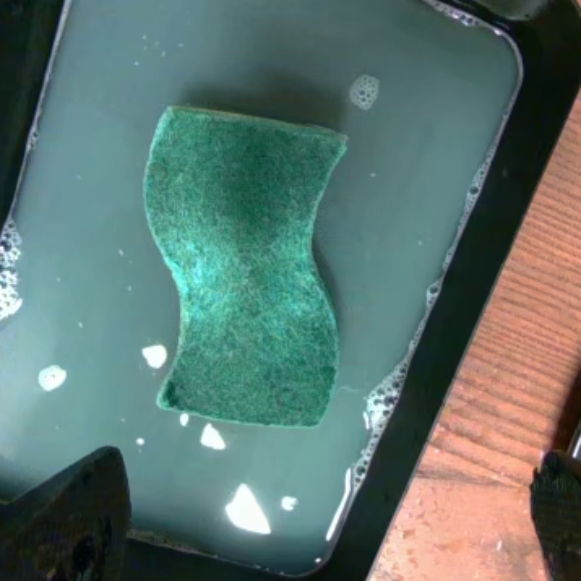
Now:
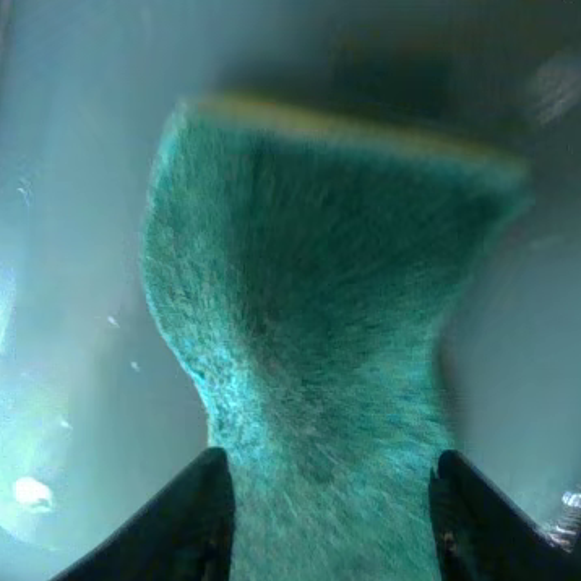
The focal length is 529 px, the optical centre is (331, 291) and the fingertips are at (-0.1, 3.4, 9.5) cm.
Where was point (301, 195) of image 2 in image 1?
[233, 148]
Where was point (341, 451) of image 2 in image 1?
[264, 297]
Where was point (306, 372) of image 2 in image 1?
[241, 244]
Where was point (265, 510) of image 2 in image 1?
[220, 344]
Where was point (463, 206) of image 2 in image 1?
[316, 152]
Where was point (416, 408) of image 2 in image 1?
[305, 277]
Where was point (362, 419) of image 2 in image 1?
[274, 279]
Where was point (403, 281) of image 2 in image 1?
[289, 192]
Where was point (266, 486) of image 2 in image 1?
[220, 328]
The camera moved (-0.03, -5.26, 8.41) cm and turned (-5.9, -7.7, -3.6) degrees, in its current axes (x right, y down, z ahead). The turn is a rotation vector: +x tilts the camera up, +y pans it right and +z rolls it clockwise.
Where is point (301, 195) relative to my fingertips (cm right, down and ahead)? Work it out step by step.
Match in image 1: (233, 148)
Lens distortion: small
Without the rotation = (233, 148) rotated by (5.9, 7.7, 3.6) degrees = (314, 86)
Shift in y = 86 - 195 = -109 px
Pixels from centre = 86 - 291 = -205 px
Depth = (focal length × move down - pixels from centre × move ahead) / shift = (529 × (-5.26) - (-205) × 8.41) / (-109) = (-2782.54 - (-1724.05)) / (-109) = -1058.49 / (-109) = 9.7 cm
Right of the camera = (x - centre x) × depth / focal length = (301 - 331) × 9.7 / 529 = -0.6 cm
Down from the camera = (y - centre y) × depth / focal length = (195 - 291) × 9.7 / 529 = -1.8 cm
From the fingertips = (right, down, depth) - fingertips = (-0.6, -1.8, 9.7) - (-0.1, 3.4, 9.5) = (-0.5, -5.2, 0.2) cm
If I closed now, would that point be between the fingertips? no
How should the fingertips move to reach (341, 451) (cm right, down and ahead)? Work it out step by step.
Match in image 1: (264, 297)
Lens distortion: small
Without the rotation = (264, 297) rotated by (5.9, 7.7, 3.6) degrees = (337, 241)
Shift in y = 241 - 451 = -210 px
Pixels from centre = 241 - 291 = -50 px
Depth = (focal length × move down - pixels from centre × move ahead) / shift = (529 × (-5.26) - (-50) × 8.41) / (-210) = (-2782.54 - (-420.5)) / (-210) = -2362.04 / (-210) = 11.2 cm
Right of the camera = (x - centre x) × depth / focal length = (341 - 331) × 11.2 / 529 = 0.2 cm
Down from the camera = (y - centre y) × depth / focal length = (451 - 291) × 11.2 / 529 = 3.4 cm
From the fingertips = (right, down, depth) - fingertips = (0.2, 3.4, 11.2) - (-0.1, 3.4, 9.5) = (0.3, 0.0, 1.7) cm
If I closed now, would that point be between the fingertips? maybe
